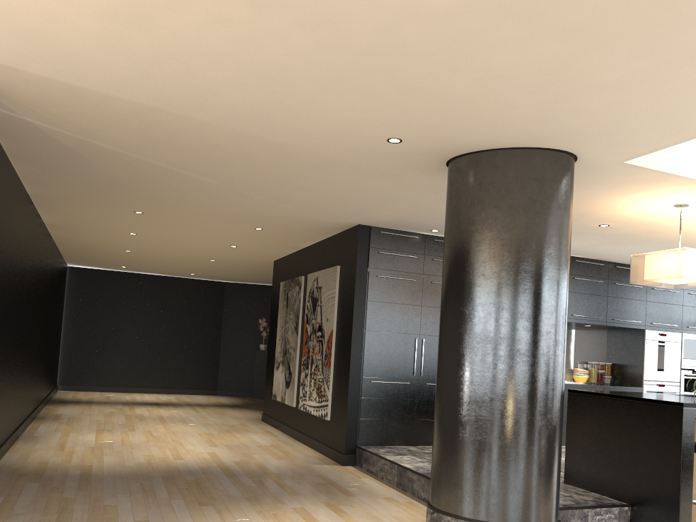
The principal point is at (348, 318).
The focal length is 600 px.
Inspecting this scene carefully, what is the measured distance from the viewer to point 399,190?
5.33 meters

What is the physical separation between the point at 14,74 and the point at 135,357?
10.9 m

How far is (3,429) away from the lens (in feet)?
19.8

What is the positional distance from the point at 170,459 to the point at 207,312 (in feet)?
26.8

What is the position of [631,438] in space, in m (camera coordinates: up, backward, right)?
(-0.95, -4.77, 2.25)

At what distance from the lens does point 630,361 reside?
8.63 m

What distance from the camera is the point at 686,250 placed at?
4.84m

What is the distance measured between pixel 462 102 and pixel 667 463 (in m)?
3.06

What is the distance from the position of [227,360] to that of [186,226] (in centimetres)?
708

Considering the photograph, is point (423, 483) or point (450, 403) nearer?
point (450, 403)

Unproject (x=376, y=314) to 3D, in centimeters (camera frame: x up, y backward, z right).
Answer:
(5, -688, 32)

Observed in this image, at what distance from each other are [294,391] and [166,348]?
21.0 feet

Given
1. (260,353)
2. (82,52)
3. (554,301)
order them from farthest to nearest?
1. (260,353)
2. (554,301)
3. (82,52)

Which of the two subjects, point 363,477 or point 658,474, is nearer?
point 658,474

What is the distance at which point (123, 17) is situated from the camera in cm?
272

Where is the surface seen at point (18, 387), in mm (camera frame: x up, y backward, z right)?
(-784, -6855, -3770)

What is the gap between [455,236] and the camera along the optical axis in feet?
14.0

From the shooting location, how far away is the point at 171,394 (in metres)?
13.8

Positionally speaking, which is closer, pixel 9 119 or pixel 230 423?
pixel 9 119

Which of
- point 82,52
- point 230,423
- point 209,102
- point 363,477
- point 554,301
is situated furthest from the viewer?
point 230,423

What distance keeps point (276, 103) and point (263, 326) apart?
11.0m

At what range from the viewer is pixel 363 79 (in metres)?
3.19

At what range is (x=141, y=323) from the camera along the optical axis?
1372 cm
